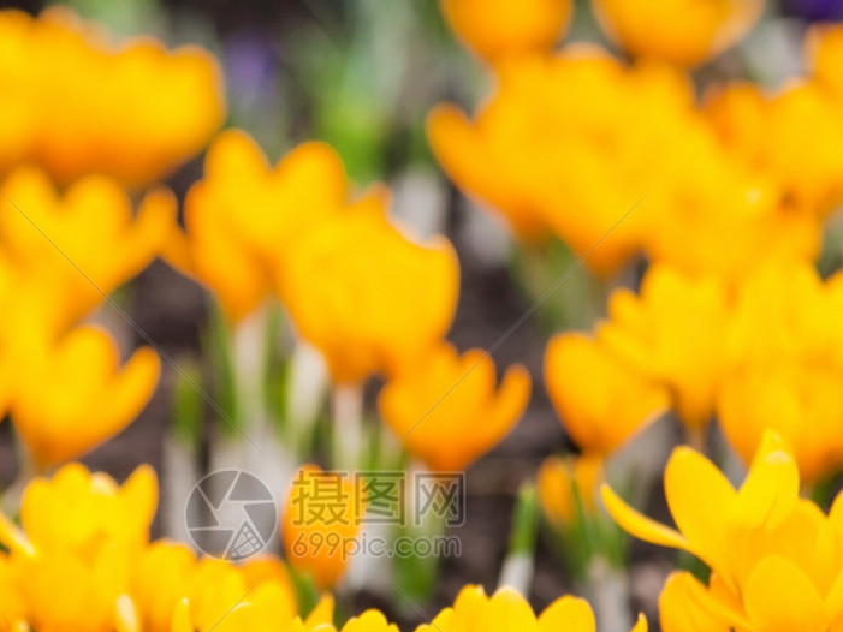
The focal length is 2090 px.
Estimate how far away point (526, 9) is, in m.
0.915
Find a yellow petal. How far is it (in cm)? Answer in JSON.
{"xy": [782, 607], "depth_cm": 45.6}
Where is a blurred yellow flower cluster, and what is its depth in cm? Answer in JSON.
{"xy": [619, 167], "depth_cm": 71.2}
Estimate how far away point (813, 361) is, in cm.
56.3
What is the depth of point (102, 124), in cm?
79.0
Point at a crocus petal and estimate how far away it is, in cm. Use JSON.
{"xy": [699, 502], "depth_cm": 47.3}
